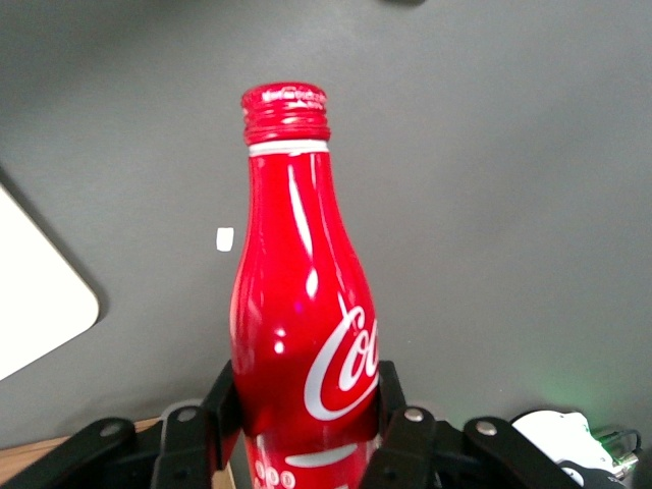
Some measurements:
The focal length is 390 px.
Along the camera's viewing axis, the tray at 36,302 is 464 mm out.
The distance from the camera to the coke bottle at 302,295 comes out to 116 mm.
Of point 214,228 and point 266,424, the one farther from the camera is point 214,228.
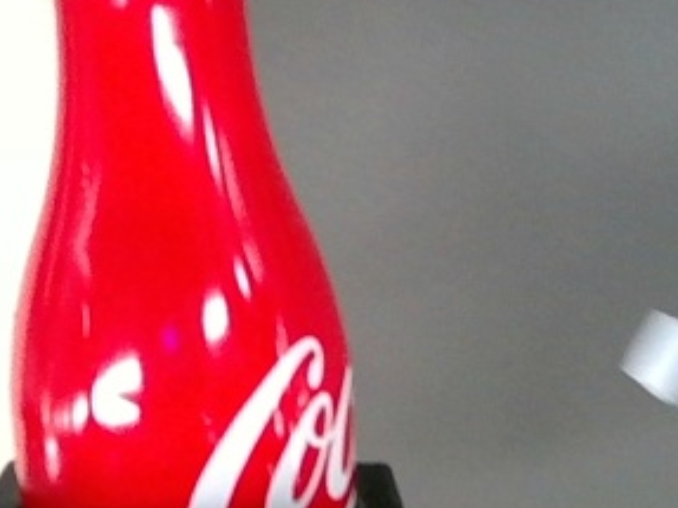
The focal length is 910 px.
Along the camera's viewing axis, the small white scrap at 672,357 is 357 mm out.
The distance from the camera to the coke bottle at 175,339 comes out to 114 mm.
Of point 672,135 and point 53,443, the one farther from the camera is point 672,135.
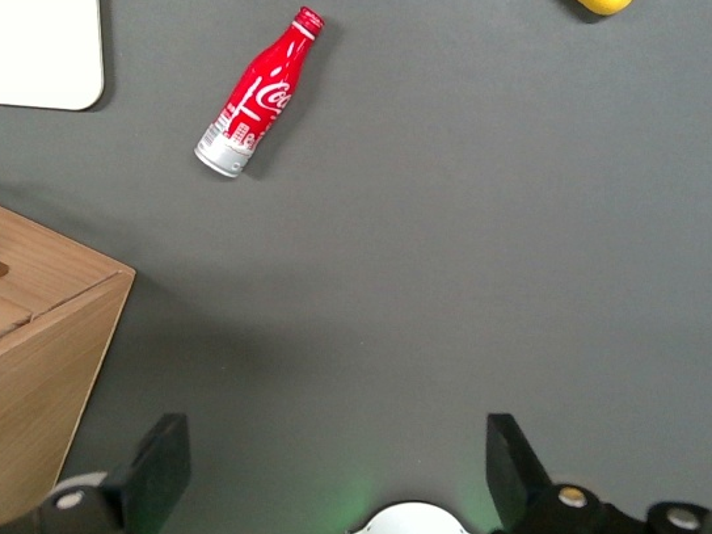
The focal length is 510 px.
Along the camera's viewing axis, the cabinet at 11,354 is 415 mm out.
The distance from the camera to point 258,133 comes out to 520 mm.
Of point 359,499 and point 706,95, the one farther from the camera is point 359,499.
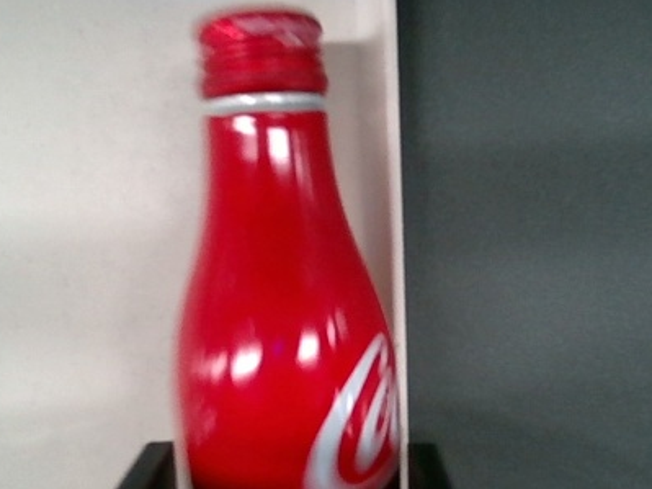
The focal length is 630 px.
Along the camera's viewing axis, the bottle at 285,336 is 117 mm out.
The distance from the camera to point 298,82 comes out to 123 mm.
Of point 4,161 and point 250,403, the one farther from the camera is point 4,161.
